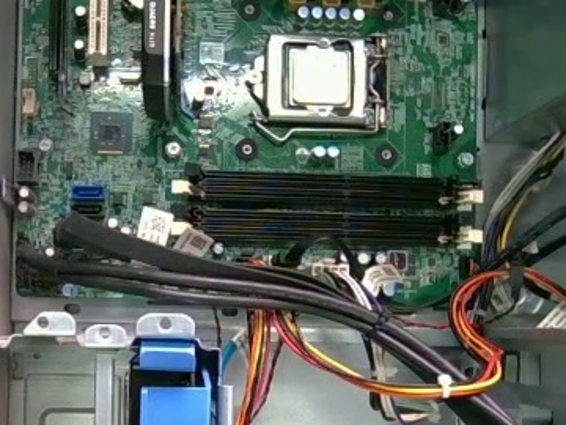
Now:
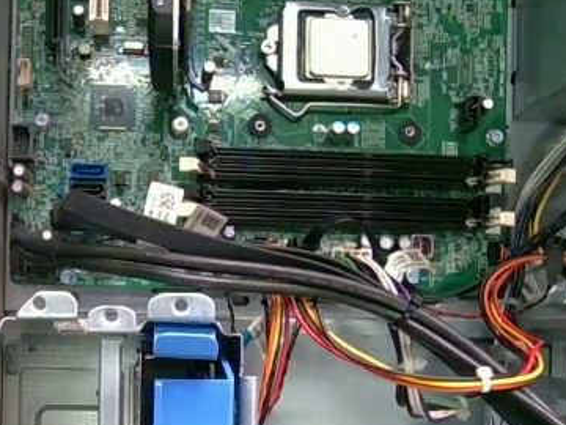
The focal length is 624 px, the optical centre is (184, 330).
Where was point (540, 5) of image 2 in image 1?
[508, 36]
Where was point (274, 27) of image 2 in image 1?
[260, 58]
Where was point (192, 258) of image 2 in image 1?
[181, 277]
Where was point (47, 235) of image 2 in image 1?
[50, 252]
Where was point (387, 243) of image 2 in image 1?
[364, 258]
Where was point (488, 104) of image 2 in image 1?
[458, 129]
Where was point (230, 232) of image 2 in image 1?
[219, 249]
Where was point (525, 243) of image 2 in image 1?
[494, 258]
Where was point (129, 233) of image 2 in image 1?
[124, 254]
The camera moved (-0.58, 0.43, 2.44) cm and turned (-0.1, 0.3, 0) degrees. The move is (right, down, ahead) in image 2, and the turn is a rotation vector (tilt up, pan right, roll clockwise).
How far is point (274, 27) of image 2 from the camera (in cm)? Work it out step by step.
Same point in image 1: (260, 58)
Lens distortion: small
With the camera's turn undone = (260, 58) rotated by (0.1, -0.3, 0) degrees = (257, 57)
Parallax in y = 57 − 27 = 30 px
Pixels from centre = 57 − 330 = -273 px
Depth = (focal length × move down − pixels from centre × move ahead) ÷ parallax = (624 × 0.43 − (-273) × 2.44) ÷ 30 = (268.32 − (-666.12)) ÷ 30 = 934.44 ÷ 30 = 31.1 cm
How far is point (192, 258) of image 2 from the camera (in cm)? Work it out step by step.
Same point in image 1: (181, 277)
Lens distortion: small
With the camera's turn undone = (181, 277) rotated by (0.1, -0.3, 0) degrees = (178, 276)
Parallax in y = 276 − 258 = 18 px
Pixels from centre = 276 − 330 = -54 px
Depth = (focal length × move down − pixels from centre × move ahead) ÷ parallax = (624 × 0.43 − (-54) × 2.44) ÷ 18 = (268.32 − (-131.76)) ÷ 18 = 400.08 ÷ 18 = 22.2 cm
